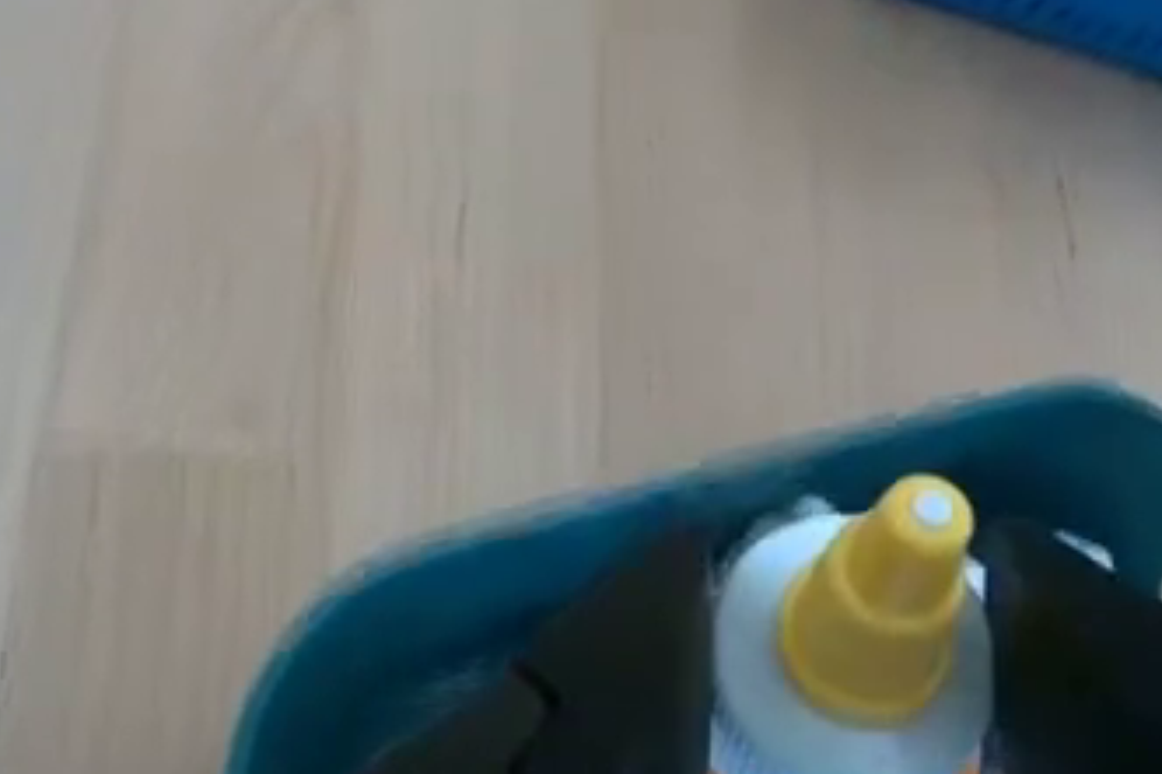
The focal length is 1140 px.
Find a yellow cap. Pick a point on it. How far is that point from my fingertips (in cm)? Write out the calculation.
Where the fingertips would meet: pixel (861, 576), depth ≈ 10.9 cm
Yellow cap: pixel (869, 614), depth ≈ 9.0 cm
Ahead = object depth - fingertip depth = 9.0 - 10.9 = -1.9 cm
Right of the fingertips ≈ -0.1 cm
Down from the fingertips ≈ 0.0 cm
Total distance = √(ahead² + right² + down²) = √((-1.9)² + (-0.1)² + 0.0²) = 1.9 cm
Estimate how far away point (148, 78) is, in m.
0.215
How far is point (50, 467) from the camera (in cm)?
18.7
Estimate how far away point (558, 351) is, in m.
0.222
